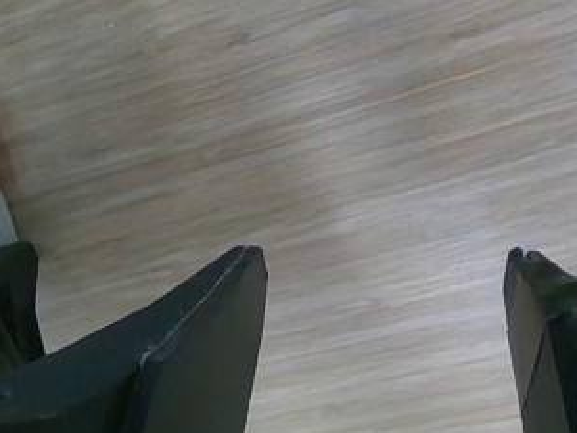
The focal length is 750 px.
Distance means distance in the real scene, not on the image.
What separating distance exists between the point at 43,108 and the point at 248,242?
3.84 inches

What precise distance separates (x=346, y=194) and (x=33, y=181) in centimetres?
13.0

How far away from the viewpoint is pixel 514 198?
0.880ft

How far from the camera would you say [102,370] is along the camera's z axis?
9.1 centimetres

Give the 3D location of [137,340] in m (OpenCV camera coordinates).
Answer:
(-0.019, 0.016, 0.102)

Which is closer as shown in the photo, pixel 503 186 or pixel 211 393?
pixel 211 393

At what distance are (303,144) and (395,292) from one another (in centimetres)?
6.7

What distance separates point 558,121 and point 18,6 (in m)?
0.211

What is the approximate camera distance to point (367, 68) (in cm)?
27.1

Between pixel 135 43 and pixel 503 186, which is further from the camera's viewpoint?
pixel 135 43

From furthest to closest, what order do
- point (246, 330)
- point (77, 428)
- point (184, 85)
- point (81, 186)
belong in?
1. point (81, 186)
2. point (184, 85)
3. point (246, 330)
4. point (77, 428)

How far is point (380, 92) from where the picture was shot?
0.272m

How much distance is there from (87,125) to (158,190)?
38 millimetres

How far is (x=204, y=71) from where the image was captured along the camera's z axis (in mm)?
289

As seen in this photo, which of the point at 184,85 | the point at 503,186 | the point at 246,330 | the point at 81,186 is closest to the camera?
the point at 246,330

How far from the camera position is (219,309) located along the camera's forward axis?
0.124 m

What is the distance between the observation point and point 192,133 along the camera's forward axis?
297 millimetres

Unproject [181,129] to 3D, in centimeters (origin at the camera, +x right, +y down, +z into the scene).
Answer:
(-4.1, -3.4, 29.8)

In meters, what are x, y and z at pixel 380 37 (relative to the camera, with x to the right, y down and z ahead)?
(0.033, -0.065, 0.266)

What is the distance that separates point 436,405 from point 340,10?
158 millimetres

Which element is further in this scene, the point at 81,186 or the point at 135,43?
the point at 81,186

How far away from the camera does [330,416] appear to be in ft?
1.028

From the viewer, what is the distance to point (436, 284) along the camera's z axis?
0.937 ft
